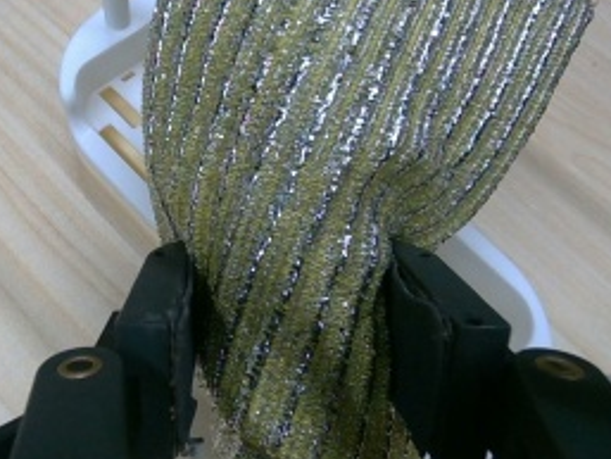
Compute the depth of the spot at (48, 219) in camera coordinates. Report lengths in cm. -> around 15.2 cm
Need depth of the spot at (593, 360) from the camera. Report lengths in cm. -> around 17.6 cm
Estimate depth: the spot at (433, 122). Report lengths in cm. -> around 8.7 cm
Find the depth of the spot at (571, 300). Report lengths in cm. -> around 18.3 cm
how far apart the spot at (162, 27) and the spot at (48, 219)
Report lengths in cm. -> around 8.6 cm
